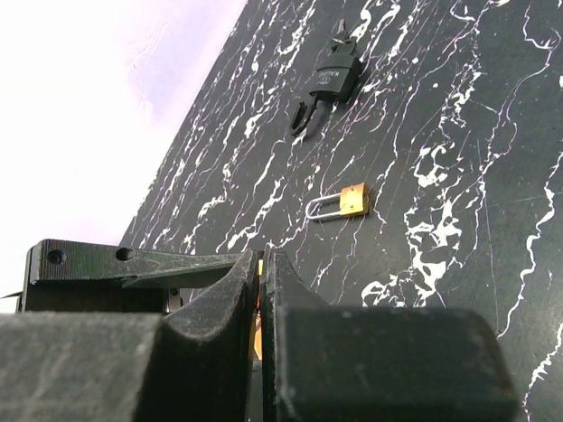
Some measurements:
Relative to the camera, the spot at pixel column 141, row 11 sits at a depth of 67.5 centimeters.
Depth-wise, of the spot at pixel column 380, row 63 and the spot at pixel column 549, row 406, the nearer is the spot at pixel column 549, row 406.
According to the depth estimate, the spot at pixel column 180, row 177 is 65.0 centimeters from the camera.
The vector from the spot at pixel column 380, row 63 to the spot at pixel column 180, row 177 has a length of 39.8 centimeters.
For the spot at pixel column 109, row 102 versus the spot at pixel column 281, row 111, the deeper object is the spot at pixel column 109, row 102.
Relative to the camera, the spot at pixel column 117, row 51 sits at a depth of 66.6 centimeters.
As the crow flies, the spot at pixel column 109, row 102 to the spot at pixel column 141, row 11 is 18.4 centimeters.
